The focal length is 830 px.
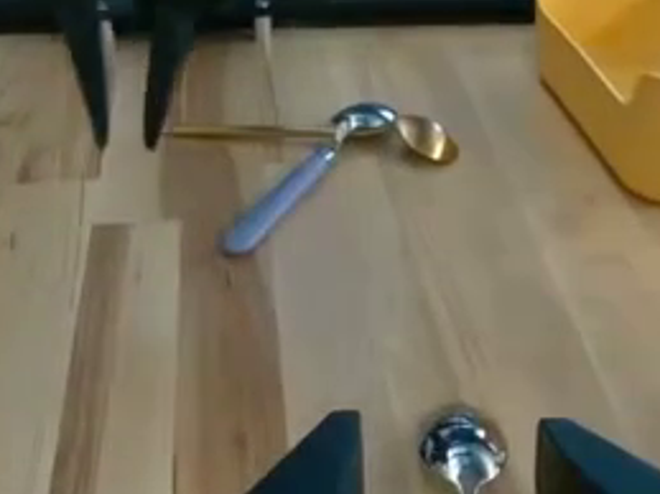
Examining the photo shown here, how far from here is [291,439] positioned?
32.1cm

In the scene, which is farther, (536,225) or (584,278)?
(536,225)

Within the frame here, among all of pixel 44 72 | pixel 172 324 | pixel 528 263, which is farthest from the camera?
pixel 44 72

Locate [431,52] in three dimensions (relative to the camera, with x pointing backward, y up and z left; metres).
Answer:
(-0.584, 0.136, -0.073)

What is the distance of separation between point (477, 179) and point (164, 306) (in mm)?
189

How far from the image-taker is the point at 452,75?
55.7cm

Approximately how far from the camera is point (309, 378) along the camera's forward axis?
13.59 inches

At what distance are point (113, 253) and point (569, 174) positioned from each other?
252mm

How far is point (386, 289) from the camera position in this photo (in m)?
0.39

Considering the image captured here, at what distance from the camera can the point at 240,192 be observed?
0.45 metres

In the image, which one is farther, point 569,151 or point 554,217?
point 569,151

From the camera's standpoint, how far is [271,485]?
0.08 metres

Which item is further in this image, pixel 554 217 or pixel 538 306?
pixel 554 217

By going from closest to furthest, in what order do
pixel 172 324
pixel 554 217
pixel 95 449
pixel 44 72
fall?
pixel 95 449 < pixel 172 324 < pixel 554 217 < pixel 44 72

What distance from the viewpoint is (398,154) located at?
481 millimetres

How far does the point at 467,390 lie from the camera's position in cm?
34.0

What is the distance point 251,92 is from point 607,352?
0.939ft

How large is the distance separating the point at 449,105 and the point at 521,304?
0.603ft

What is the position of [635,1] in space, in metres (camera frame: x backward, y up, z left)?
(-0.558, 0.167, -0.209)

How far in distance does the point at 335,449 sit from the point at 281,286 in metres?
0.30

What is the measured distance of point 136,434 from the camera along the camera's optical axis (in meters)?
0.32

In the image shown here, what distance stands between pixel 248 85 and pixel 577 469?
0.48 m

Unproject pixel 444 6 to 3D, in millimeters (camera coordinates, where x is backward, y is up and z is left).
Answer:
(-618, 177, -86)
